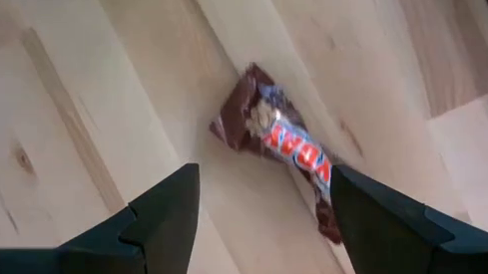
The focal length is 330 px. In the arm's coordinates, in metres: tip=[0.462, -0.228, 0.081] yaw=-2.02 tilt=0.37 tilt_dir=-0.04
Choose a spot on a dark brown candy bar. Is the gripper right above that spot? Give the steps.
Dark brown candy bar: pixel (278, 148)
Going straight down, the gripper lands at: (280, 163)
Error right in the image ~ -0.001 m
Error up in the image ~ 0.006 m
Image right, in the arm's axes = (cos(yaw), sin(yaw)) = (cos(-2.02), sin(-2.02)) = (-0.434, -0.901)
Image up, in the arm's axes = (-sin(yaw), cos(yaw)) = (0.901, -0.434)
Move = error right * image right + error up * image up = -0.001 * (-0.434, -0.901) + 0.006 * (0.901, -0.434) = (0.006, -0.002) m
Target = tip + move = (0.462, -0.228) + (0.006, -0.002) = (0.468, -0.230) m
Distance to move = sqrt(0.006**2 + (-0.002)**2) = 0.006 m
Lined up (within 0.02 m)? 0.006 < 0.02, so yes
